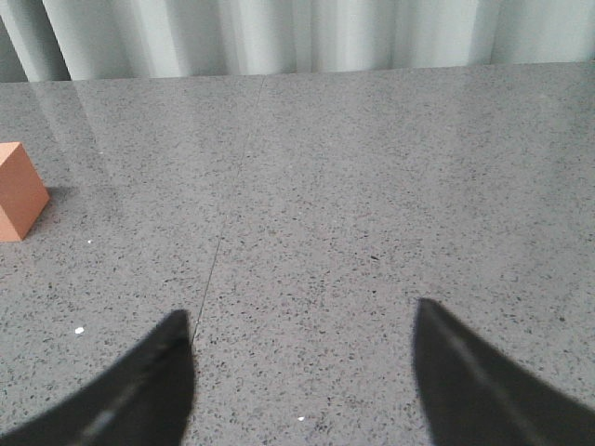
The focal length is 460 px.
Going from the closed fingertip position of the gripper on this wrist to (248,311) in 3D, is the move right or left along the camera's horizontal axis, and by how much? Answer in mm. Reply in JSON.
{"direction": "left", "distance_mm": 34}

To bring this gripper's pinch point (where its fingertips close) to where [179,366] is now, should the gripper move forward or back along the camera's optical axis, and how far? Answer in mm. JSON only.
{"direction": "back", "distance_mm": 17}

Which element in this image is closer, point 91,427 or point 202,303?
point 91,427

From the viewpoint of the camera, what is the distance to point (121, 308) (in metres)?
0.323

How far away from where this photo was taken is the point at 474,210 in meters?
0.384

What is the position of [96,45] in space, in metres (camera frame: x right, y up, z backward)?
(-0.276, 0.233, -0.642)

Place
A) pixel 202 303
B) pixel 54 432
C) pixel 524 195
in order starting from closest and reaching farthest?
pixel 54 432, pixel 202 303, pixel 524 195

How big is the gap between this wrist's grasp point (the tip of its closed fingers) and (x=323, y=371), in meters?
0.172

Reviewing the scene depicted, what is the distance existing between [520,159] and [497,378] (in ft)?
1.350

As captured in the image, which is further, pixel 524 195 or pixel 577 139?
pixel 577 139

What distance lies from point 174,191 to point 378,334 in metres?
0.236

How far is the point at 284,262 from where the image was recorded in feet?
1.144

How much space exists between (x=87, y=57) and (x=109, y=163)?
10.10 inches

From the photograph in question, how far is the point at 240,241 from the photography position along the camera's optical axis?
14.57 inches

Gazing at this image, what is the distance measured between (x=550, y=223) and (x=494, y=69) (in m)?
0.311

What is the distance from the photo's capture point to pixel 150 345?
0.305 ft

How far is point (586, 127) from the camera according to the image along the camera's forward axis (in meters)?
0.476

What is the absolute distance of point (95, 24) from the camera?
0.629m

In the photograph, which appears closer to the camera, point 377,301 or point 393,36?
point 377,301

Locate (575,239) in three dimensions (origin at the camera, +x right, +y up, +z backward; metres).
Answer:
(0.213, -0.021, -0.351)

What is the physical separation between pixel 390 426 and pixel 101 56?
0.620 meters

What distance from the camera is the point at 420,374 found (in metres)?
0.109

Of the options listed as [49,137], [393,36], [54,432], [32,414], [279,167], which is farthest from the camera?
[393,36]

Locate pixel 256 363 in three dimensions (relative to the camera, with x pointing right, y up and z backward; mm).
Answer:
(-24, -93, -283)

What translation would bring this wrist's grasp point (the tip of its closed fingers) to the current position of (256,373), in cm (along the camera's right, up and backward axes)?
(-2.6, -6.5, -16.1)

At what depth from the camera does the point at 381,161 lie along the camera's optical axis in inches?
17.74

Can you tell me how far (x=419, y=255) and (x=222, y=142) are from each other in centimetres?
25.2
